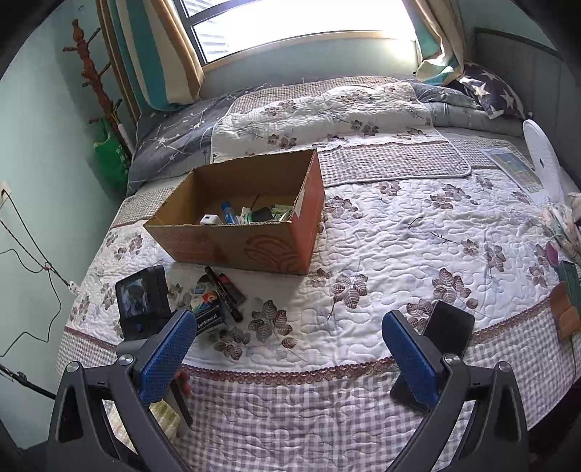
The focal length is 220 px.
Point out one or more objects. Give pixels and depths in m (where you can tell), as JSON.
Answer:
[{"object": "paper sheet", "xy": [515, 170]}, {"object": "box", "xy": [239, 221]}, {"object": "white fan", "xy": [545, 155]}, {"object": "black phone", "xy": [445, 326], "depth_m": 0.253}]

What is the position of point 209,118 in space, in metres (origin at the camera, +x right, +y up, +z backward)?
(-0.380, 0.630, -0.912)

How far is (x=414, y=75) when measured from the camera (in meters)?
0.795

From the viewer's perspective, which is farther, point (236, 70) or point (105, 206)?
point (105, 206)

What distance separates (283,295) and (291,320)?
1.91 inches

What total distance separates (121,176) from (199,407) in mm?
1338

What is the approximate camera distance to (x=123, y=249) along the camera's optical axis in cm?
59.2

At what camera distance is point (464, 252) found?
0.320 m

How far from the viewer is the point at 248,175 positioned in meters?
0.518

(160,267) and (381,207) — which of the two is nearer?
(160,267)

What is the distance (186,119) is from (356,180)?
91.9cm

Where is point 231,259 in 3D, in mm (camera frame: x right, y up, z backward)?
(-105, -21, -408)

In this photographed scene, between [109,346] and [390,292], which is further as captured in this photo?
[109,346]

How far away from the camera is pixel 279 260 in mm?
368

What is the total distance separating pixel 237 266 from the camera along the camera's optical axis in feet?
1.399

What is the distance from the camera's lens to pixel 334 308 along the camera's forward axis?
33.2cm

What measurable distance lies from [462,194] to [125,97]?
1.668 m

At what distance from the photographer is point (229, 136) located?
29.70 inches
